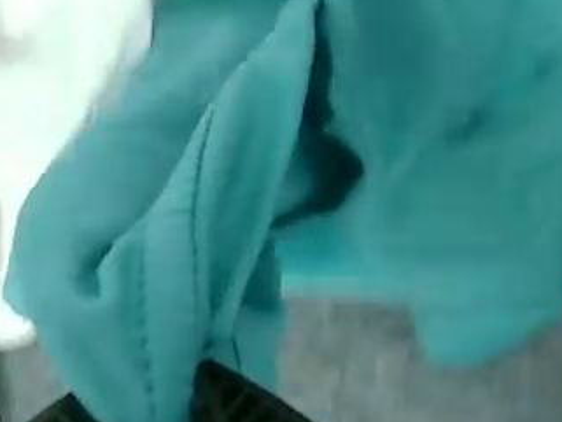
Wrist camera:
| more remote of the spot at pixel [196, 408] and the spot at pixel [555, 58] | spot at pixel [555, 58] |
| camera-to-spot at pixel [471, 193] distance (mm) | 228 |
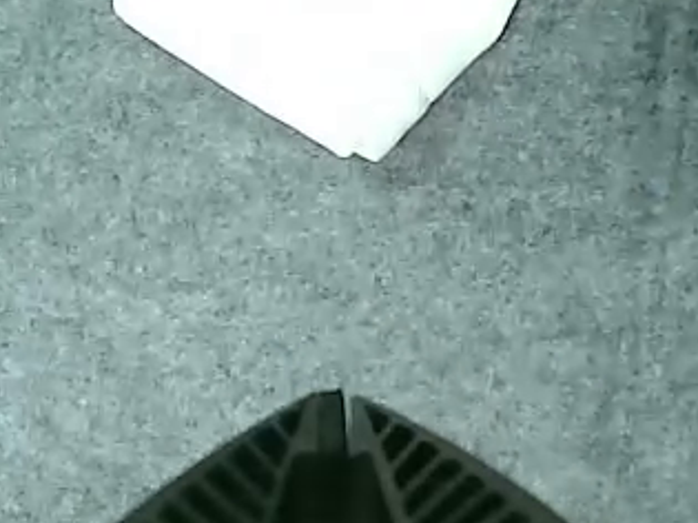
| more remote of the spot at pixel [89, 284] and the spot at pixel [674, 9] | spot at pixel [89, 284] |
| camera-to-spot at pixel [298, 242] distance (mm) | 273 |
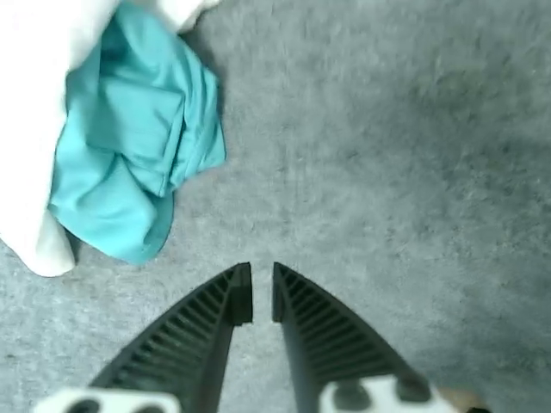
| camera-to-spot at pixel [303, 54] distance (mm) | 251 |
